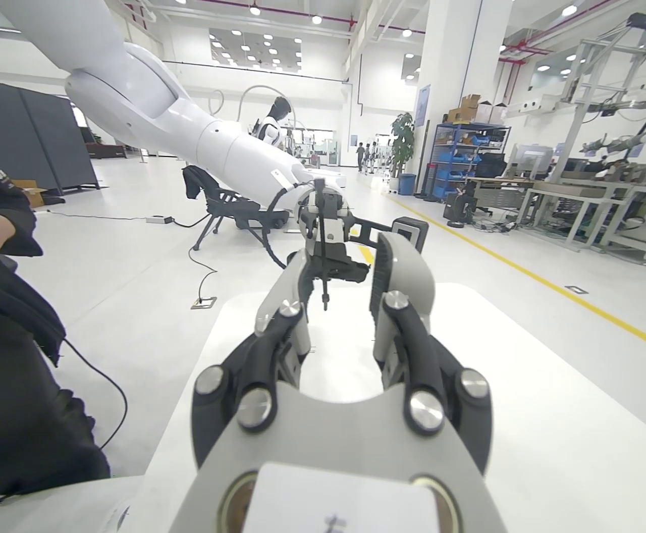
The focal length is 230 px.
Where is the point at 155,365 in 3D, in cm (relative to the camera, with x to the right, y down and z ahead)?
(-91.0, 56.5, 109.2)

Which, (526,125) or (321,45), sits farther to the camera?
(321,45)

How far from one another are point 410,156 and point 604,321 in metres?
4.712

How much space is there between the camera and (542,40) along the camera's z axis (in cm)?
496.4

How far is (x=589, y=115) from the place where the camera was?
308.7 centimetres

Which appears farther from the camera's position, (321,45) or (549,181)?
(321,45)

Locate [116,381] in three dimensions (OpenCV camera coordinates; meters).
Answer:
(-1.012, 0.594, 1.007)

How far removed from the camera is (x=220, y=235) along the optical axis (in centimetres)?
262.1

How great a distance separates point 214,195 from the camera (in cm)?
223.2

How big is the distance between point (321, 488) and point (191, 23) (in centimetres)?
869.6

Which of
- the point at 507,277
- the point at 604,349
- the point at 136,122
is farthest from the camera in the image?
the point at 507,277

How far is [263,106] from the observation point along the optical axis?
6.071 meters

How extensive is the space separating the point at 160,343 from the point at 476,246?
10.318 feet

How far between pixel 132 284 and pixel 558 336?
2.967 m

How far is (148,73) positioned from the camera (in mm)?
305

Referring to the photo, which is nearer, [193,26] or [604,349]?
[604,349]

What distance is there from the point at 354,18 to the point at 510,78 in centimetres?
426.2

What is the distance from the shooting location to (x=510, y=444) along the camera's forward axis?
26.8cm

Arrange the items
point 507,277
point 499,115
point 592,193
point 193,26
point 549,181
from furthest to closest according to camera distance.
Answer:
point 193,26
point 499,115
point 549,181
point 592,193
point 507,277

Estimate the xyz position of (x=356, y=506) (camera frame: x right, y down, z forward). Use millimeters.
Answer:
(3, 48, 42)

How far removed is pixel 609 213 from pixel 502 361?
394.7 centimetres

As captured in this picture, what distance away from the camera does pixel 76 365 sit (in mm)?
1050

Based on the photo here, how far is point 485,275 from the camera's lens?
6.961ft
